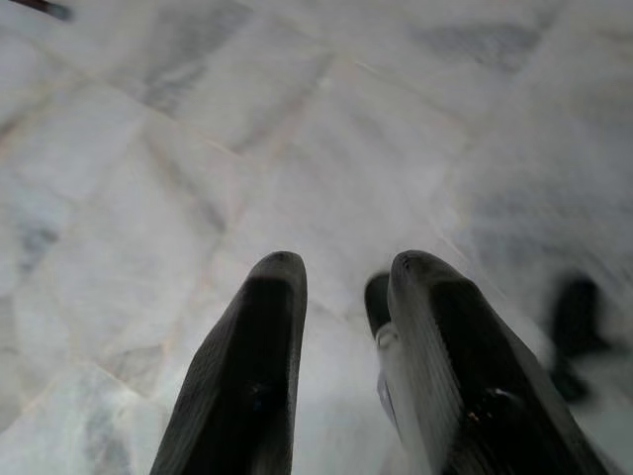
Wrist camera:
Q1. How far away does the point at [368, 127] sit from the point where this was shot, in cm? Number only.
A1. 68.7

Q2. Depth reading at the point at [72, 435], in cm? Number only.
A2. 72.4

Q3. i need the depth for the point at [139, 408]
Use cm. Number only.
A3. 70.4

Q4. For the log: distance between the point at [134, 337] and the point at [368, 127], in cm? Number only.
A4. 55.5

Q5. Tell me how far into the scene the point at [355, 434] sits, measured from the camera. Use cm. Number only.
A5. 63.5

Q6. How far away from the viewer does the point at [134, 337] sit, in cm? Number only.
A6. 71.8

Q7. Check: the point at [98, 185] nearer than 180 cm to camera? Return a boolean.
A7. True

